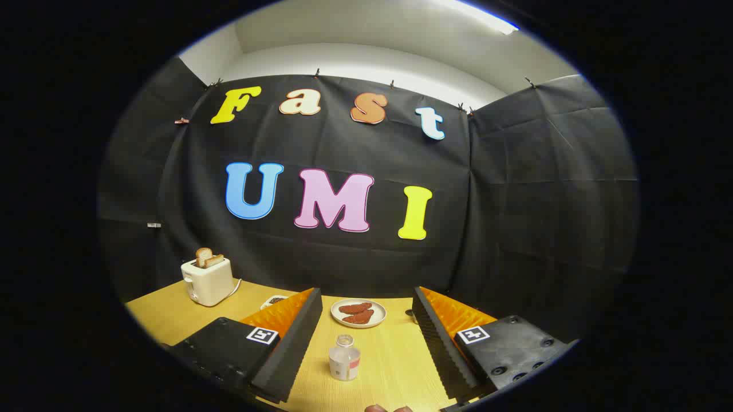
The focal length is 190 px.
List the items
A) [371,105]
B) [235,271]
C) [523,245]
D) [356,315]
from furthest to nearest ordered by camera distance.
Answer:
1. [371,105]
2. [235,271]
3. [523,245]
4. [356,315]

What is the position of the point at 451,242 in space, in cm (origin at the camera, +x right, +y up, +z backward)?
(44.6, -18.2, -95.9)

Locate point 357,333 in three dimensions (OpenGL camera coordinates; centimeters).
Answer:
(-4.0, -40.8, -44.5)

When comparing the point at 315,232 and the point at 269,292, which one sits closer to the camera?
the point at 269,292

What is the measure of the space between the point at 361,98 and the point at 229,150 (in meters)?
0.785

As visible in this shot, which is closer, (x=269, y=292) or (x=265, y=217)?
(x=269, y=292)

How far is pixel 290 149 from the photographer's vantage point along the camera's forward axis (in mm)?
792

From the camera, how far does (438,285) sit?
0.945 metres

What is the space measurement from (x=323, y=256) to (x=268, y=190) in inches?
17.13

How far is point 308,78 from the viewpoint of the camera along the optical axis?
796 mm

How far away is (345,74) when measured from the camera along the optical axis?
2.799 feet

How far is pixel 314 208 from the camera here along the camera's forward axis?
2.668 feet

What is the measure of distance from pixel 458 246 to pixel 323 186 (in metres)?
0.814

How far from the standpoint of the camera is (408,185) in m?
0.908

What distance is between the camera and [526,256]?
587 mm

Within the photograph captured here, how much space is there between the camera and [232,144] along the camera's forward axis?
2.364ft

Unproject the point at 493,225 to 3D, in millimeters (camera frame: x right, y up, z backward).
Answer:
(620, -70, -799)

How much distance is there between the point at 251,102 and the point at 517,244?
5.351 feet

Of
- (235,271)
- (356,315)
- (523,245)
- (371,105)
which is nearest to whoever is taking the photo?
(356,315)

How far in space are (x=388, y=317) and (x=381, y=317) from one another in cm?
4.0

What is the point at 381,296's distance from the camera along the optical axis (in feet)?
2.857

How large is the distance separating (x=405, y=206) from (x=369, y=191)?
19.2cm
